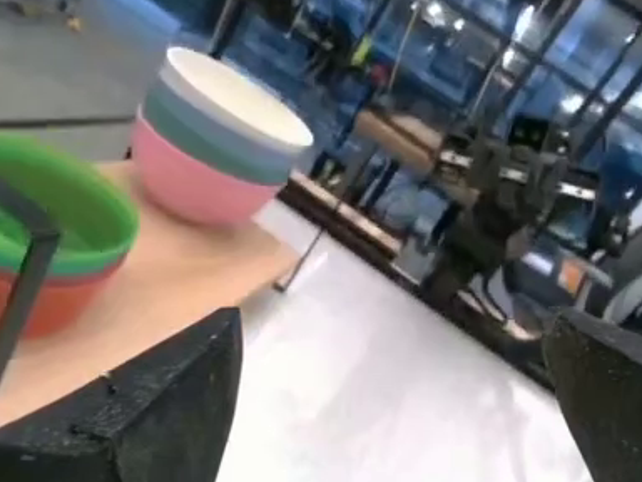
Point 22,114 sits 2.376 meters from the camera.
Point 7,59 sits 2.756 meters from the camera.
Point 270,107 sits 0.527 meters from the camera.
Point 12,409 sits 0.263 meters from the camera.
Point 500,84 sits 4.571 meters from the camera.
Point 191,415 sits 0.080 meters from the camera.
